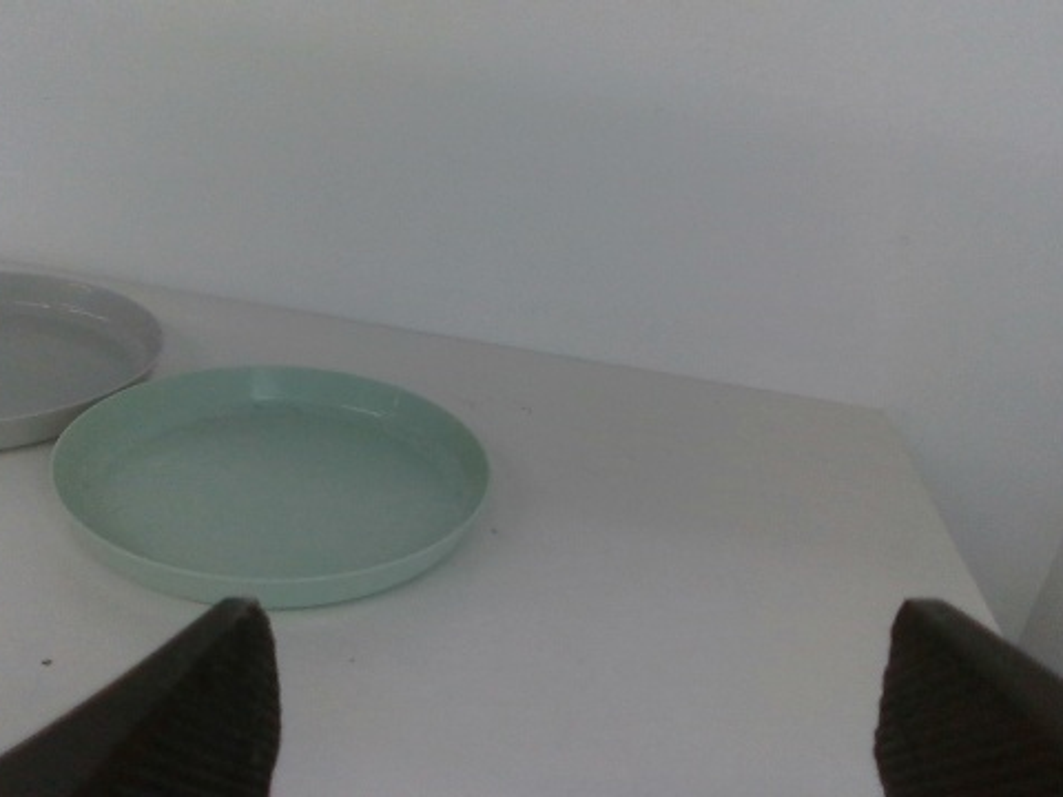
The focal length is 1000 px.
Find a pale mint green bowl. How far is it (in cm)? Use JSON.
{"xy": [280, 485], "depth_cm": 45.4}
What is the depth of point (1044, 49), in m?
0.543
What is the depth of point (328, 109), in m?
0.596
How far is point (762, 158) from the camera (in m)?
0.581
